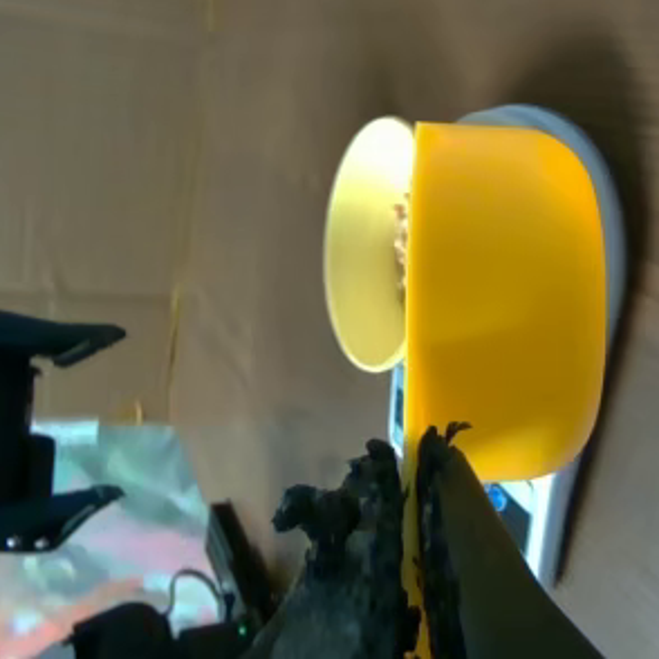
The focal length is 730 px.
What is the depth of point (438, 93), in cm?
46.0
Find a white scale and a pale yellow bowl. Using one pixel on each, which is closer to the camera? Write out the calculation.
White scale: pixel (532, 503), depth ≈ 33.0 cm
Pale yellow bowl: pixel (377, 166), depth ≈ 37.7 cm
Depths: 33.0 < 37.7
Answer: white scale
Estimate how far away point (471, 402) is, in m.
0.112
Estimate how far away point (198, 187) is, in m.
1.034
